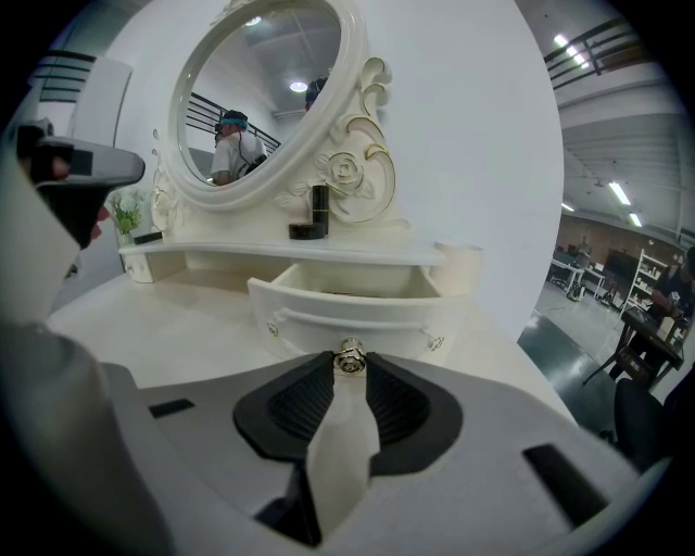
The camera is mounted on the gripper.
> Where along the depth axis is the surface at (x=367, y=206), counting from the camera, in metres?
0.263 m or so.
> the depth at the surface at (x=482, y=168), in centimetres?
Its depth is about 24.1 cm.
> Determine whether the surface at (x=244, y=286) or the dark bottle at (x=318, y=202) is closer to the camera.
The dark bottle at (x=318, y=202) is nearer.
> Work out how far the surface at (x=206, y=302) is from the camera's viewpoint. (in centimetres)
21.8 cm or so.
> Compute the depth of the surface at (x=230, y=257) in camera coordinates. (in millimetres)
It's 309 mm away.
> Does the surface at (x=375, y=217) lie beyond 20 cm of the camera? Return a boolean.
True
